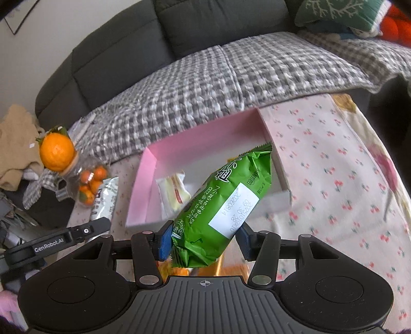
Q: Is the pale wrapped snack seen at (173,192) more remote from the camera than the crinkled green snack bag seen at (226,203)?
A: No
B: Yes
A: B
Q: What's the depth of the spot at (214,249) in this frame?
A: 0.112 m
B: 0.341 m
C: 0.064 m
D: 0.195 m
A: A
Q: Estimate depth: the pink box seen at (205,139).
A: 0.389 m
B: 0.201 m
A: A
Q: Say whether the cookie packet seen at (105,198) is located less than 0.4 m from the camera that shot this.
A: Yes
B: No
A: A
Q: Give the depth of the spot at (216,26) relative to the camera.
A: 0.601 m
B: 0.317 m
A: A
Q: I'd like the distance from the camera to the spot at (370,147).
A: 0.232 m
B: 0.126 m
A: A
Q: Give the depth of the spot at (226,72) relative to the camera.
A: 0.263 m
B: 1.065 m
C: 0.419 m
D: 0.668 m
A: C
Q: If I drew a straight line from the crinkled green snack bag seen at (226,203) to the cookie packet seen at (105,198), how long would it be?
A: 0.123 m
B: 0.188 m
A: B
